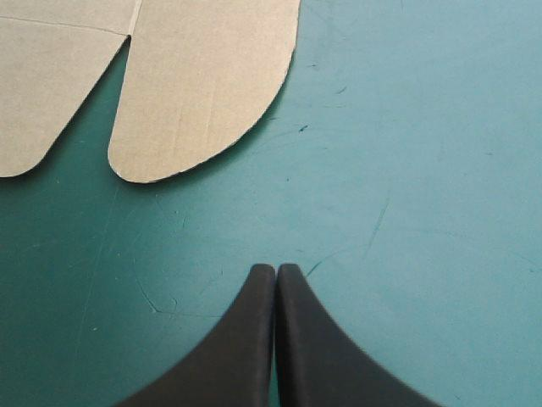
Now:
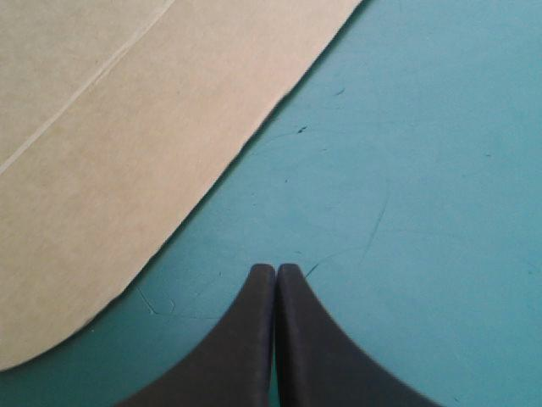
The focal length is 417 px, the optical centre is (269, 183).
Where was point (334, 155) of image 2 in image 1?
[335, 154]
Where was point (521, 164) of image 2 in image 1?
[522, 162]
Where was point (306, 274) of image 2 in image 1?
[306, 273]
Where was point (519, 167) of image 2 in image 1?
[520, 166]
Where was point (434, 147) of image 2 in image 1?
[435, 145]
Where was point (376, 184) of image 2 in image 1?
[377, 183]
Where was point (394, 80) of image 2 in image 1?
[395, 78]
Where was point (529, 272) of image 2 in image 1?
[530, 271]
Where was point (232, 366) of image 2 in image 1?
on the gripper
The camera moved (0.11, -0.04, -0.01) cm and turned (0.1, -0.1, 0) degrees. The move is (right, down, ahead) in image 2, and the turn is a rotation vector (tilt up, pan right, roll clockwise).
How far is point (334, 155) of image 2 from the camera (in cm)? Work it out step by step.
Same point in image 1: (335, 154)
Lens distortion: small
With the camera's turn undone = (335, 154) rotated by (-0.1, 0.1, 0) degrees = (336, 155)
Disparity in x = 336 - 334 = 2 px, too small to triangulate
Estimated depth: about 22.2 cm
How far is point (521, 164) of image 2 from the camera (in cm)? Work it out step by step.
Same point in image 1: (522, 162)
Lens distortion: small
With the camera's turn undone = (522, 162) rotated by (-0.1, 0.1, 0) degrees = (523, 163)
Disparity in x = 523 - 521 = 2 px, too small to triangulate
Estimated depth: about 22.1 cm
